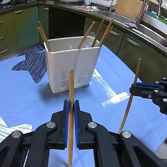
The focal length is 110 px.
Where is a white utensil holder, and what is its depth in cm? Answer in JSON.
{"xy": [71, 65], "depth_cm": 27.7}
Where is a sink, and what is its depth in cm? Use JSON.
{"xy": [150, 31], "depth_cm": 84.8}
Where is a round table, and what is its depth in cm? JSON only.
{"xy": [14, 102], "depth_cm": 30.5}
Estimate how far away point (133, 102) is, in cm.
34.1
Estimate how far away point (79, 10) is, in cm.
91.7
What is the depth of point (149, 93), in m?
0.139
